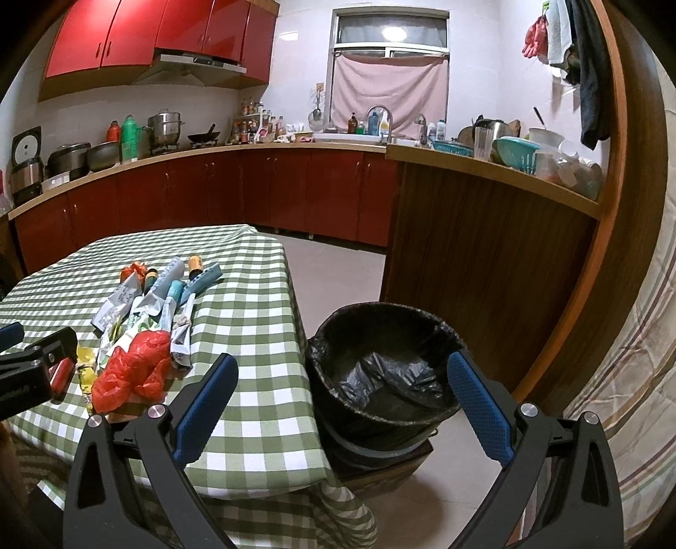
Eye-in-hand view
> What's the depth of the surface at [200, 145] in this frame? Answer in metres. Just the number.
1.67
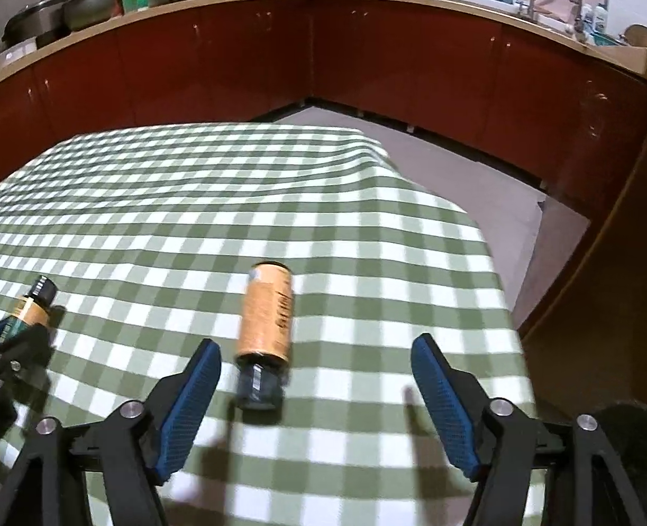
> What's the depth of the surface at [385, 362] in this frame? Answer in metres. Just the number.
0.15
